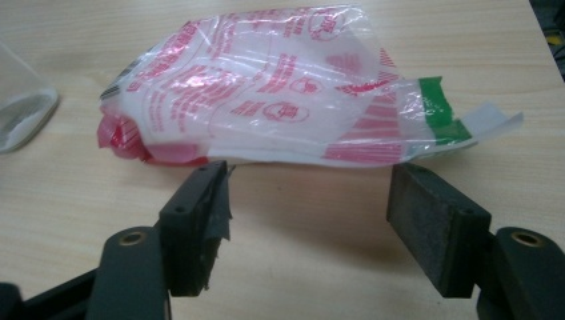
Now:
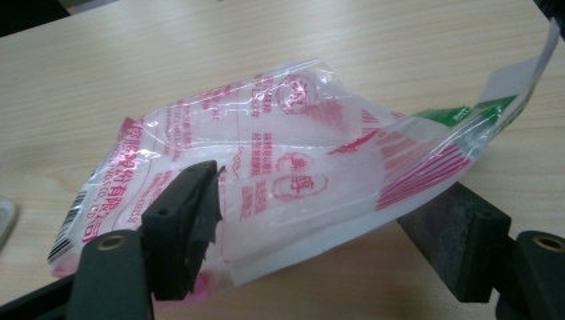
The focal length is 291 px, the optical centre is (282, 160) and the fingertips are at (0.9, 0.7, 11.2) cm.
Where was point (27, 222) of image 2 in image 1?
[67, 107]
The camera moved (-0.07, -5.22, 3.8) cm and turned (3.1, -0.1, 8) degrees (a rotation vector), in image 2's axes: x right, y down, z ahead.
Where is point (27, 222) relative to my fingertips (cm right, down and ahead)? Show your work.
Match in image 1: (67, 107)
Lens distortion: small
Corrected for the turn = (67, 107) rotated by (-3.1, 0.1, -8) degrees = (65, 153)
Parallax in y = 153 − 222 = -69 px
Pixels from centre = 153 − 160 = -7 px
Depth = (focal length × move down − pixels from centre × move ahead) / parallax = (291 × (-5.22) − (-7) × 3.8) / (-69) = (-1519.02 − (-26.6)) / (-69) = -1492.42 / (-69) = 21.6 cm
Right of the camera ≈ -19.1 cm
Down from the camera ≈ 4.6 cm
Offset = (right, down, depth) − fingertips = (-19.1, 4.6, 21.6) − (0.9, 0.7, 11.2) = (-20.0, 3.9, 10.4) cm
Between the fingers? no
